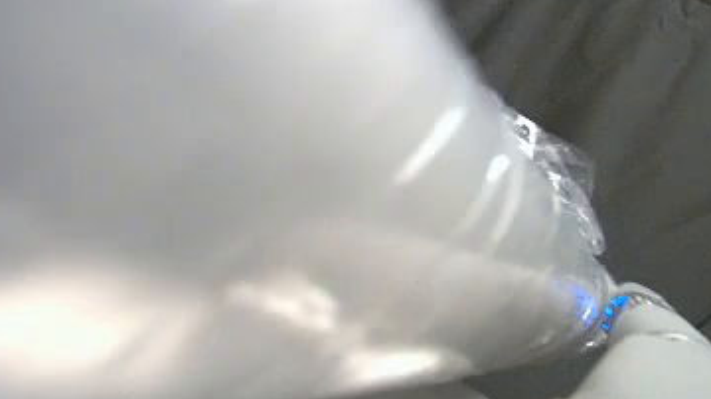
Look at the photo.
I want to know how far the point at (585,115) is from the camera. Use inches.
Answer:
24.8 inches.
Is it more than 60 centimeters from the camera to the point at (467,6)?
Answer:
Yes.
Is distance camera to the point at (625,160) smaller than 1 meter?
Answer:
Yes.
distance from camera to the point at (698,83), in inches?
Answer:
23.7 inches.
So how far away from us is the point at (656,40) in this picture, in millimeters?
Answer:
673 millimeters.
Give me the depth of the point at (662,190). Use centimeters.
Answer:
52.1 centimeters.
